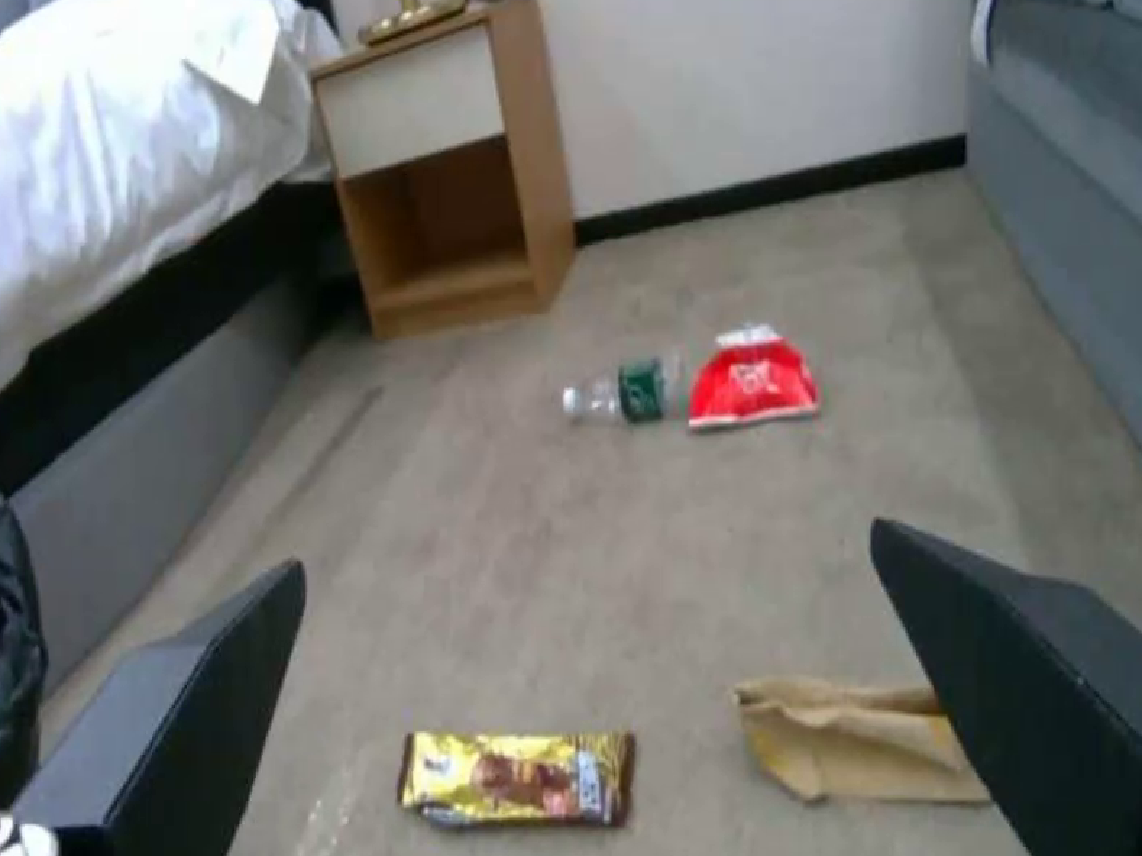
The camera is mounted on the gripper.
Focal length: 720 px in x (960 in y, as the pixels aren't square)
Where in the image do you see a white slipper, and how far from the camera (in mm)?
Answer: I can't see the white slipper here.
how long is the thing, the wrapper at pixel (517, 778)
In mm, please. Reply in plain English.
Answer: Around 203 mm, longest side.
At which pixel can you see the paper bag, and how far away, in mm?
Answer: (854, 742), 516 mm
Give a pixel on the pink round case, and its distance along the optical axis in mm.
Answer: This photo doesn't show any pink round case.
